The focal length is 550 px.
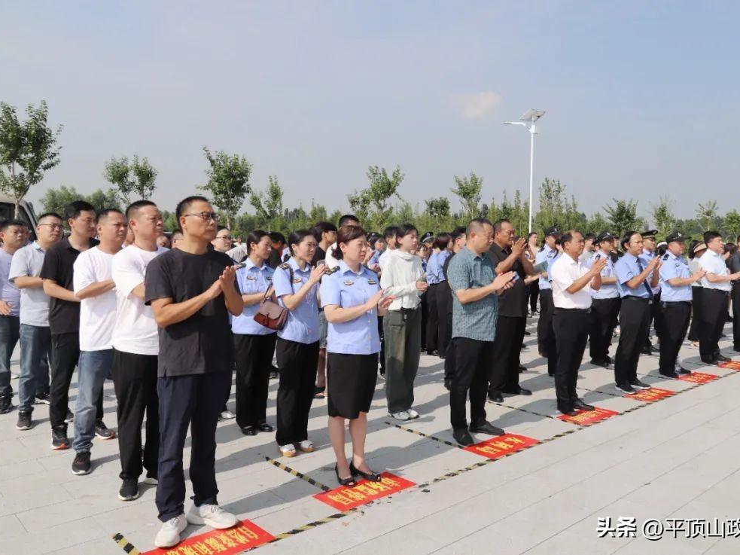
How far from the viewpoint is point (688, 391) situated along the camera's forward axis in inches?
245

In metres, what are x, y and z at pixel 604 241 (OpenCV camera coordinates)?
(3.36, -0.52, 7.85)

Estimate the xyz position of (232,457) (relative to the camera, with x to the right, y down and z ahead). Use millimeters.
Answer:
(-1065, 1391, 4276)

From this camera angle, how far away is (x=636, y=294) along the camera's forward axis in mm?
6176

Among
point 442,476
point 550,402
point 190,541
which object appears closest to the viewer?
point 190,541

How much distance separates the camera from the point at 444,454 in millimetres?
4336

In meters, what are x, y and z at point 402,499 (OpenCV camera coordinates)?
(0.21, 1.41, 3.51)

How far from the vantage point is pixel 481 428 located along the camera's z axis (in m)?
4.82

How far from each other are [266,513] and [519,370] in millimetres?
4554

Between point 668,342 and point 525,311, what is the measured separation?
7.25 ft

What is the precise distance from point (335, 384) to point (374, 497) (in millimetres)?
759

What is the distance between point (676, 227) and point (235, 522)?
3585cm

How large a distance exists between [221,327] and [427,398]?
3456 millimetres

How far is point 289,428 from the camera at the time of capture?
427 cm

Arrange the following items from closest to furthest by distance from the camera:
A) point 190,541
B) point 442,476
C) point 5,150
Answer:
point 190,541 → point 442,476 → point 5,150

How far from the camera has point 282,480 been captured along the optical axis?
12.6 ft

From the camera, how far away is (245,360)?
472 centimetres

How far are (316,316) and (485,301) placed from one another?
137cm

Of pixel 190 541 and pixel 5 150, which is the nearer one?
pixel 190 541

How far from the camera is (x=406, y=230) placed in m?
5.34

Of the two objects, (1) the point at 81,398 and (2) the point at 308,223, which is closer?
(1) the point at 81,398

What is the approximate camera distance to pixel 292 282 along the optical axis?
14.1 feet
